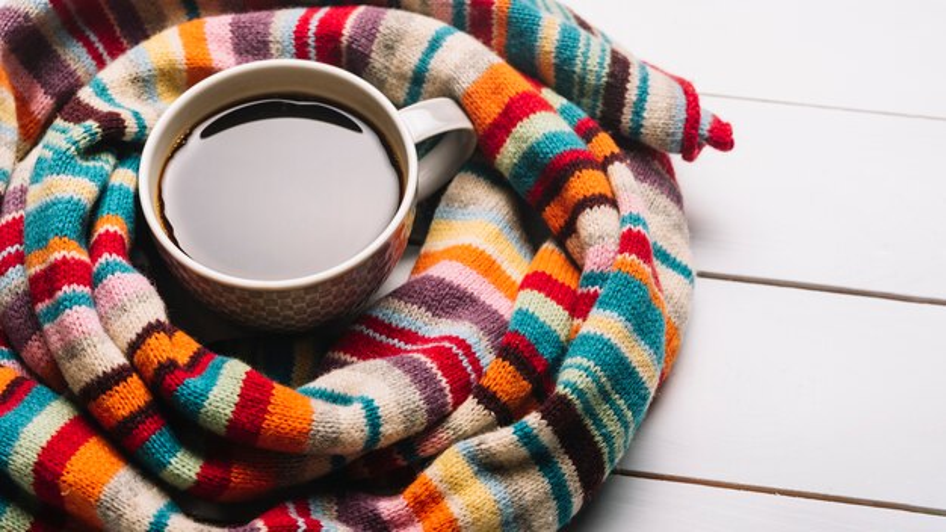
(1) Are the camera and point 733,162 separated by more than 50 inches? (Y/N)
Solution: N
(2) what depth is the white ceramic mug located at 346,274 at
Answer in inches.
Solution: 25.3 inches
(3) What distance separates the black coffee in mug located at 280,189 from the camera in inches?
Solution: 26.8 inches
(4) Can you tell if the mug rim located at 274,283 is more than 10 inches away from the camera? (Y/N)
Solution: Y
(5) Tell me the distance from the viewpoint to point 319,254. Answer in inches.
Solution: 26.3 inches
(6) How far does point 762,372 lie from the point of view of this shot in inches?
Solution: 28.7 inches
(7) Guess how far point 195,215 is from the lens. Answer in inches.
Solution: 26.5 inches
